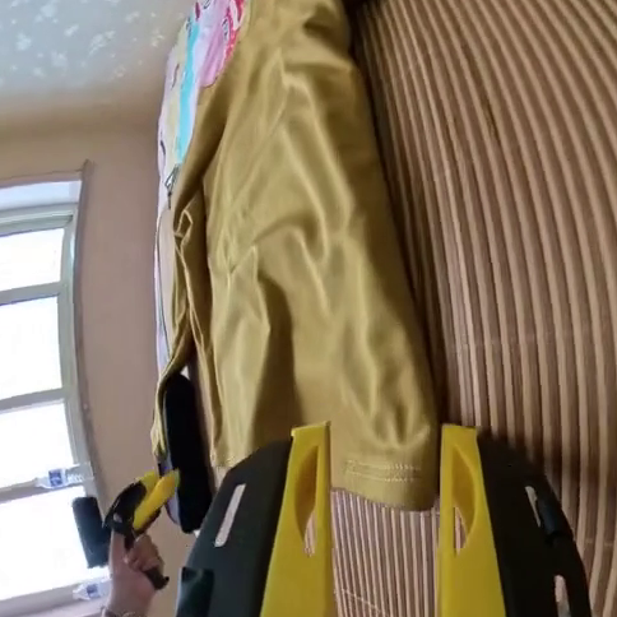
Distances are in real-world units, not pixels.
Let me check the distance from pixel (520, 437) to pixel (463, 282). 5.8 cm
Work out how far pixel (449, 314) is from the camera's viewpoint. 12.6 cm
Which is further off, pixel (520, 437) or pixel (473, 185)? Pixel (473, 185)
